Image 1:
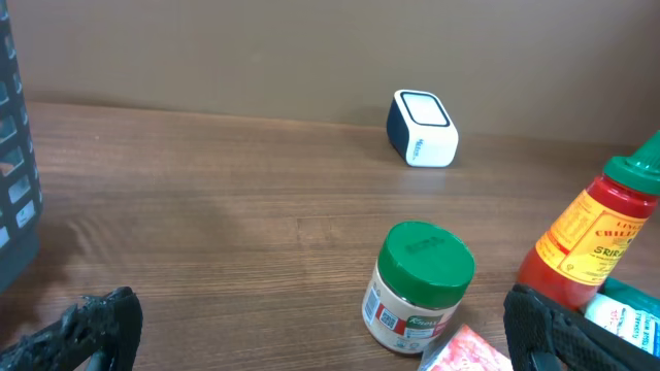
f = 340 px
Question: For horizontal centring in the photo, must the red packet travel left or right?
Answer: left

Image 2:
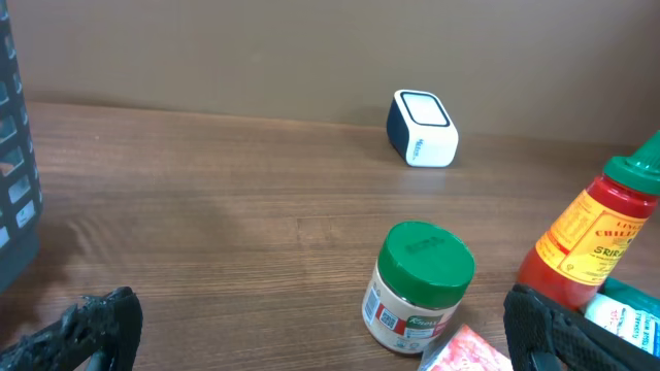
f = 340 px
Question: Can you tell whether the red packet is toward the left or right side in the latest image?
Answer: right

